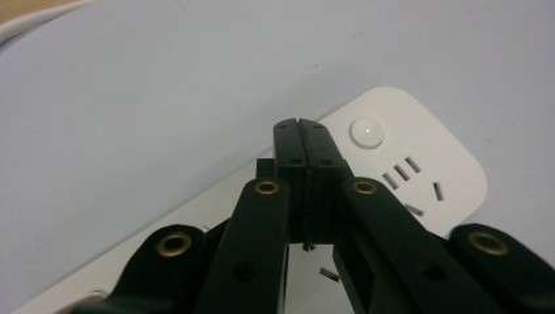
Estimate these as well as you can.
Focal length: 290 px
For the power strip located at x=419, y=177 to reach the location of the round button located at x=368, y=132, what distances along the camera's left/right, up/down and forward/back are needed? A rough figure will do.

Left 2 cm, up 2 cm and forward 1 cm

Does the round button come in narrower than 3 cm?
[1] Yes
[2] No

1

